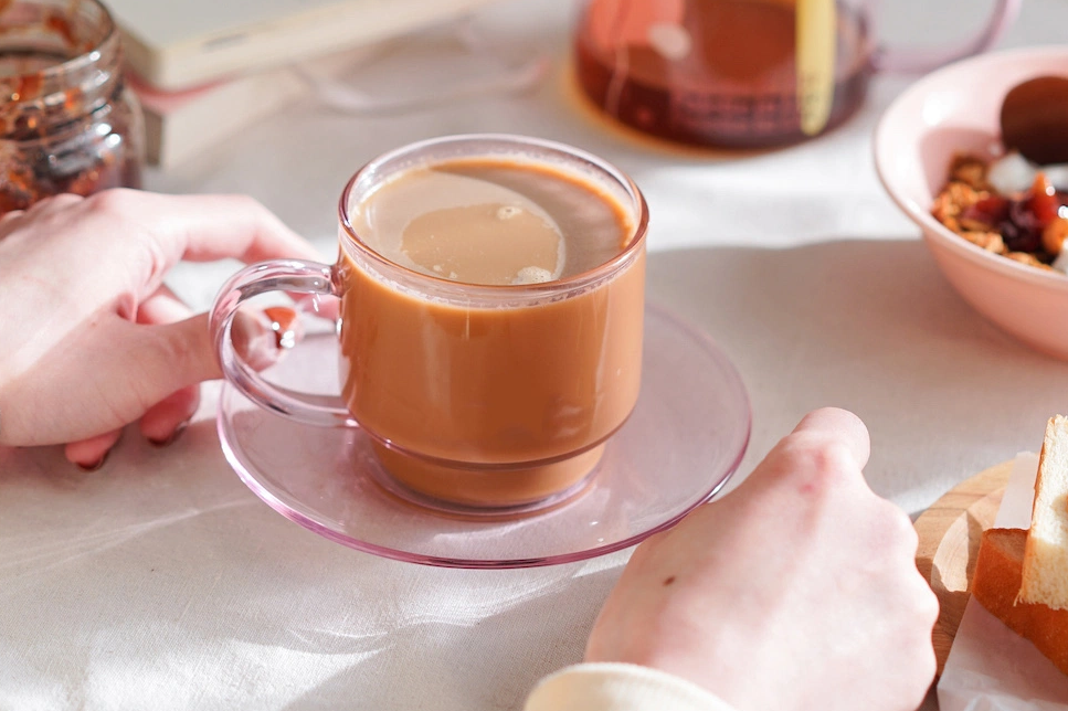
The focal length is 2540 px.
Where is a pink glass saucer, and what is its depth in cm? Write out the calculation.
Pixel: (572, 529)
Opposite edges: (244, 481), (748, 443)
Span in the image = sqrt((748 - 244)^2 + (481 - 443)^2) = 505 px
Real span: about 13.7 cm
Distance = focal length * real span / span in the image = 2540 * 13.7 / 505 = 68.9 cm
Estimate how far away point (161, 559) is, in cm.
67.0
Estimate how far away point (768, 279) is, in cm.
78.2
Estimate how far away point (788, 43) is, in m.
0.82
